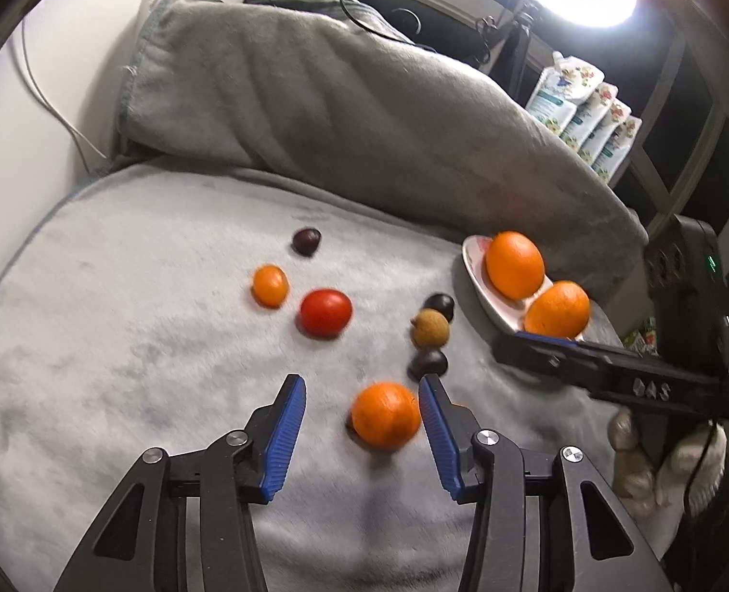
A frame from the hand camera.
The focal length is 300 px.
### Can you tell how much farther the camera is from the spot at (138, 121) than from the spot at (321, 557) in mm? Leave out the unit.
87

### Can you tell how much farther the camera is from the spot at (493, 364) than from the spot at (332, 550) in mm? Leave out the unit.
132

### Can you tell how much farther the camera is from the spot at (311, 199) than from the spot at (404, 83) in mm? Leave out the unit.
80

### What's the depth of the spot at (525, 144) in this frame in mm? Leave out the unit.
264

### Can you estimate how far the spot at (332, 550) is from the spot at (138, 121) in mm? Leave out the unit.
352

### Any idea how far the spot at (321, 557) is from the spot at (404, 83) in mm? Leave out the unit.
343

